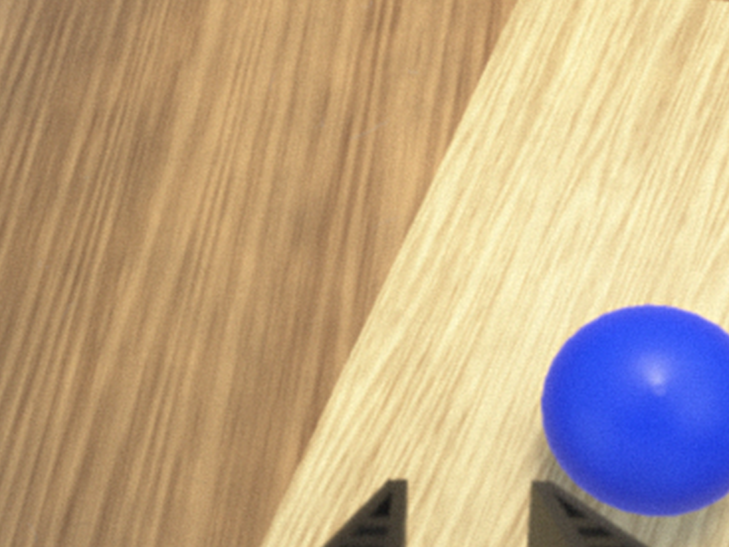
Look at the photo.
1. Tell me how far it is between the ball @ (654,411) and the spot at pixel (448,536). Give it in cm.
9.9cm.
2. Could you check which is nearer to the camera, the spot at pixel (127,4) or the ball @ (654,411)?
The ball @ (654,411).
3. Can you tell me whether the spot at pixel (422,458) or the spot at pixel (682,466) is closer to the camera?
The spot at pixel (682,466).
4. How far off is the spot at pixel (547,28) from whoever took this picture, in cm?
25.8cm.
5. Depth estimate for the spot at pixel (98,514), please. Give it in cm.
25.2cm.
6. How far away from the viewer does the spot at pixel (448,536) sit, in cm?
18.9cm.
7. Quick one: depth of the spot at pixel (636,522), in cm?
16.7cm.
